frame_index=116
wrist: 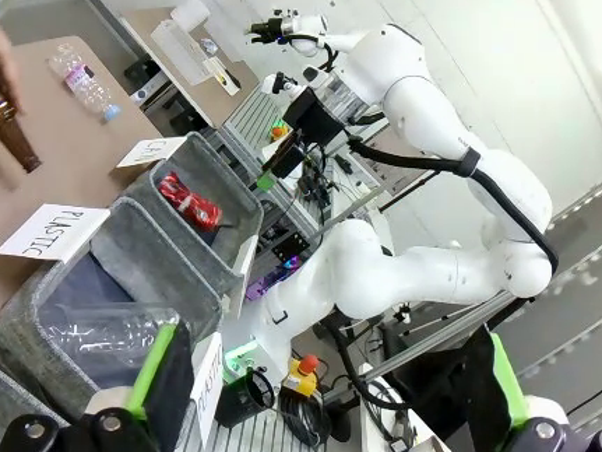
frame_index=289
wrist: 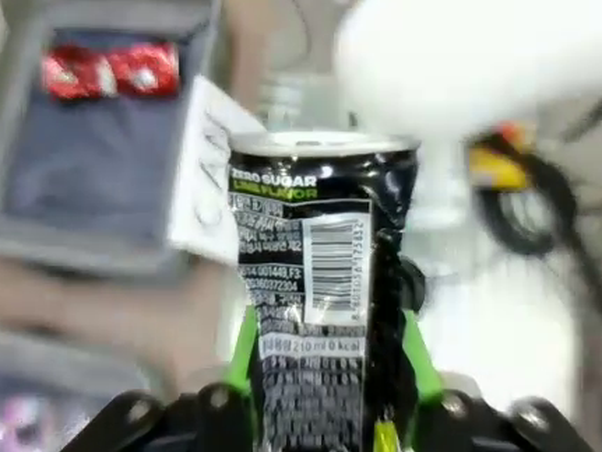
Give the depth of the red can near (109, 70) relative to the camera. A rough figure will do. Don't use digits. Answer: forty-five centimetres
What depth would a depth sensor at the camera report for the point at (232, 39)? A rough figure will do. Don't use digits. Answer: fifty-three centimetres
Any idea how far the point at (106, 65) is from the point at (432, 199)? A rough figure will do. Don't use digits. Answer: forty centimetres
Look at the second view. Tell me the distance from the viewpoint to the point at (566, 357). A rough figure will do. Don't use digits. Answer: sixty-six centimetres
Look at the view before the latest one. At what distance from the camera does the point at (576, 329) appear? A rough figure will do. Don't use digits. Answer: three hundred ten centimetres
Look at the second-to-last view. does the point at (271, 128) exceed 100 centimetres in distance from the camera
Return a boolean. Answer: true
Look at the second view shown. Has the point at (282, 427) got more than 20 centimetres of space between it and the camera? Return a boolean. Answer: false
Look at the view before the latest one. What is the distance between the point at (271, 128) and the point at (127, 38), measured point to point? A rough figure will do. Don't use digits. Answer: one hundred sixty-six centimetres
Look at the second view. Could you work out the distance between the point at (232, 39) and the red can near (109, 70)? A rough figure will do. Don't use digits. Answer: fifteen centimetres
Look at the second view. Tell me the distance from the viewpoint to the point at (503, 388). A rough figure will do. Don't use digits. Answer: sixty-three centimetres
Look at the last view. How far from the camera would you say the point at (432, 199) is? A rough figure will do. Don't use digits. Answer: sixty-one centimetres
